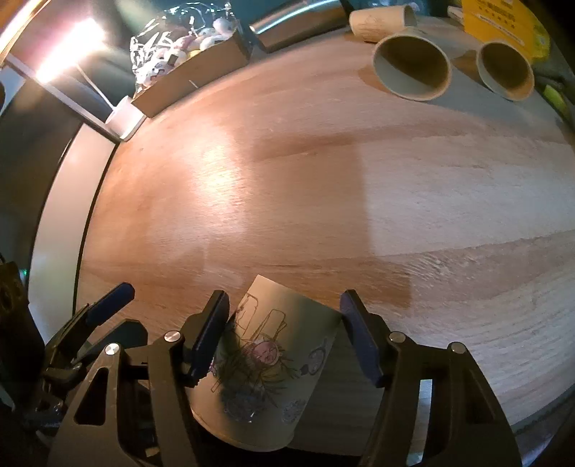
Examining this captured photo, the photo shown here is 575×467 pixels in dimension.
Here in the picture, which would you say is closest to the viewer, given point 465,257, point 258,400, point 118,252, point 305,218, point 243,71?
point 258,400

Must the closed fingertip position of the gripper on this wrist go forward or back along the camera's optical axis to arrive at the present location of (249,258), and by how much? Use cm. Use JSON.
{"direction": "forward", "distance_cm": 4.5}

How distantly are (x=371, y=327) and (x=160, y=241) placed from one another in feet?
0.755

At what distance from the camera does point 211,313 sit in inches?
3.73

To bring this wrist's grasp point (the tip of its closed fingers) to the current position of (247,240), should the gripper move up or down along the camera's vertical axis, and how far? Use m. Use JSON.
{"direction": "up", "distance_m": 0.032}

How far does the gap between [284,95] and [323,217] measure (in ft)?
0.550

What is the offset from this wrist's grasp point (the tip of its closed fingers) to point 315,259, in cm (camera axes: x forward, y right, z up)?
(2.4, 2.0, 2.0)

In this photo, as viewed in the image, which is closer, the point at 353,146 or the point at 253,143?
the point at 353,146

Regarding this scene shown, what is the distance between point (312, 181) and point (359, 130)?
0.065 m

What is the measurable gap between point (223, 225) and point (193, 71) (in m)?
0.315

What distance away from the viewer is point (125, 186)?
0.315 m

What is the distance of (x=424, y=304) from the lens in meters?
0.115

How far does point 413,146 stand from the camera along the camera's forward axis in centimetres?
14.8

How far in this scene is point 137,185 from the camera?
11.57 inches

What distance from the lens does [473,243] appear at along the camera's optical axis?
0.111 meters

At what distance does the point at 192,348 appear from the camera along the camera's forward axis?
0.234 feet

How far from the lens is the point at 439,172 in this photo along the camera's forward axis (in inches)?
5.27

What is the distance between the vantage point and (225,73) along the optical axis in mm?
305

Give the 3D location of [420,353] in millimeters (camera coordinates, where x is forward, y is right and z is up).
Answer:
(62, 50, -44)

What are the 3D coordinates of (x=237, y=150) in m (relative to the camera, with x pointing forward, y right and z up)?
(0.219, -0.050, 0.089)

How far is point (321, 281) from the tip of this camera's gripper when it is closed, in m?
0.030

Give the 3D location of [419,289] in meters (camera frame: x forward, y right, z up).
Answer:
(0.120, 0.086, -0.035)

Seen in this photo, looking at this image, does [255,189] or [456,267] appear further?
[255,189]

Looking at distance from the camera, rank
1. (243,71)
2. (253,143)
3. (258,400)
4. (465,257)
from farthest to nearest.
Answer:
(243,71) → (253,143) → (465,257) → (258,400)

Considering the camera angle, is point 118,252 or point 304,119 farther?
point 118,252

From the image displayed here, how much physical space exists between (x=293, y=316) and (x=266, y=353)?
21 mm

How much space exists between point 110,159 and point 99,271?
316mm
